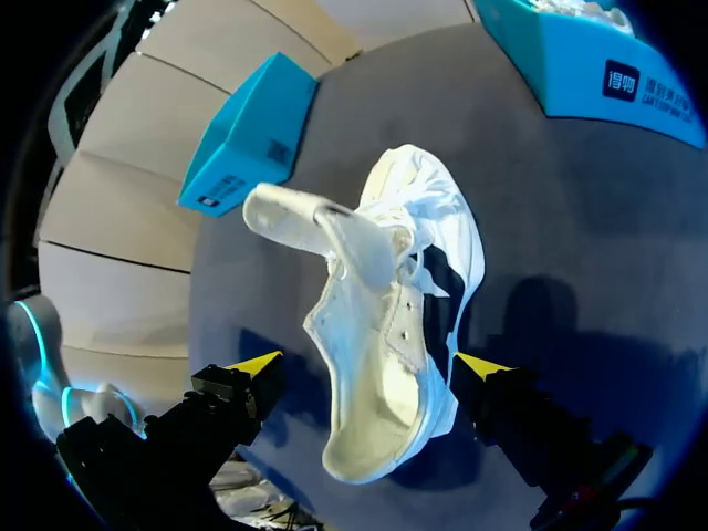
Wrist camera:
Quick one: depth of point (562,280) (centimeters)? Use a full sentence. Along the camera's viewing axis, point (562,280) is 15 centimeters out.
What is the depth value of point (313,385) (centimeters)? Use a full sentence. Point (313,385) has a depth from the camera of 28 centimeters.
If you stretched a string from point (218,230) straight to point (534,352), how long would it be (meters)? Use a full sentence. The segment joining point (218,230) and point (534,352) has a length of 0.71 meters.
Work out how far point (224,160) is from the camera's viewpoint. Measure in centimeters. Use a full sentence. Point (224,160) lies at roughly 30 centimeters from the camera.
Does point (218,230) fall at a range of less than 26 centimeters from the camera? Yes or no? No
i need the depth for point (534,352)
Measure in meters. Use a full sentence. In camera coordinates, point (534,352) has a depth of 0.16 meters.
